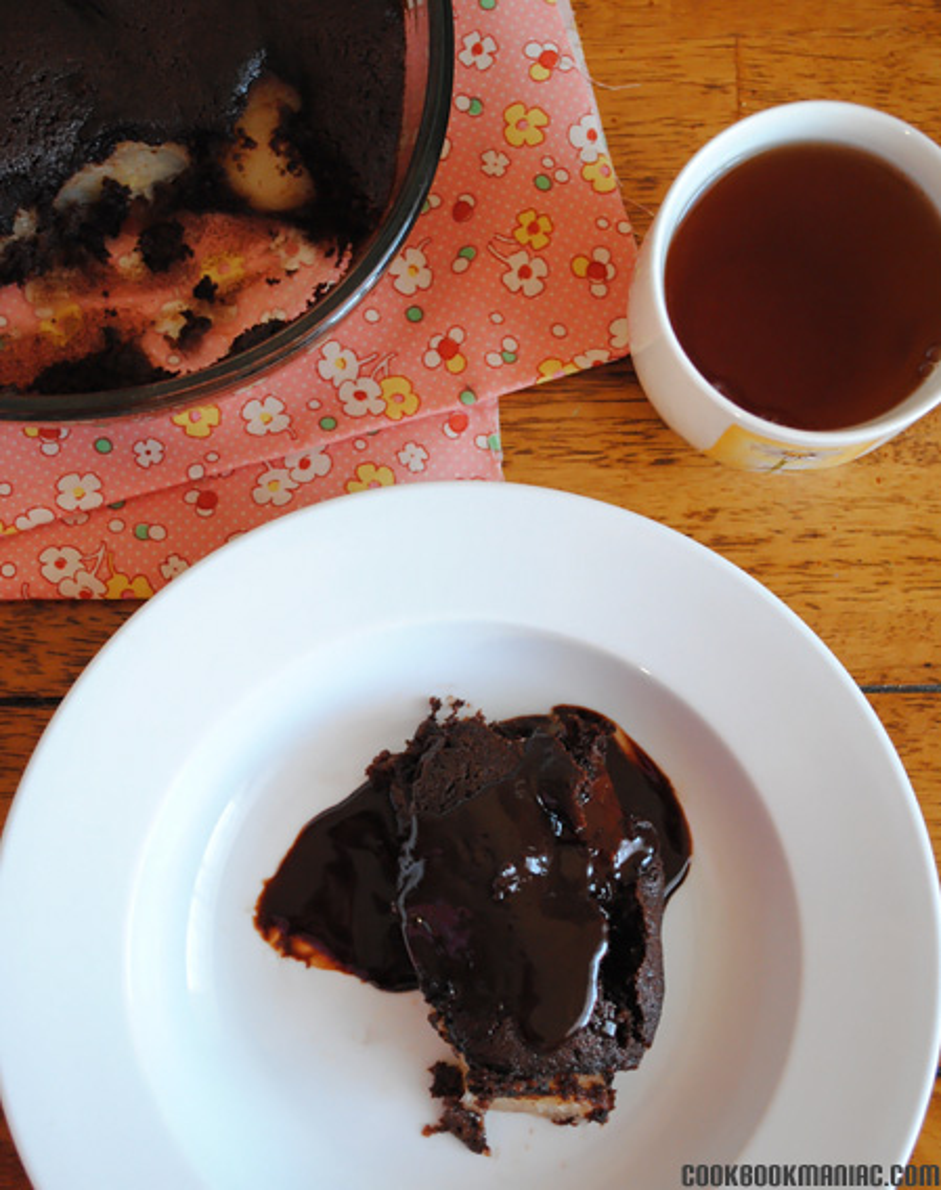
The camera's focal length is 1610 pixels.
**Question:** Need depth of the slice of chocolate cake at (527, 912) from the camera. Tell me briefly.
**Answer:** 0.389 metres, roughly.

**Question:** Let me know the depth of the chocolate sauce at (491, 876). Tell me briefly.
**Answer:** The camera is 0.390 metres from the chocolate sauce at (491, 876).

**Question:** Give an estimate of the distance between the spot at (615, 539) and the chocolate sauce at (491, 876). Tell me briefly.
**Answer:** The distance is about 0.088 metres.

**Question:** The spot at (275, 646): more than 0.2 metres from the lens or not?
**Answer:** Yes.

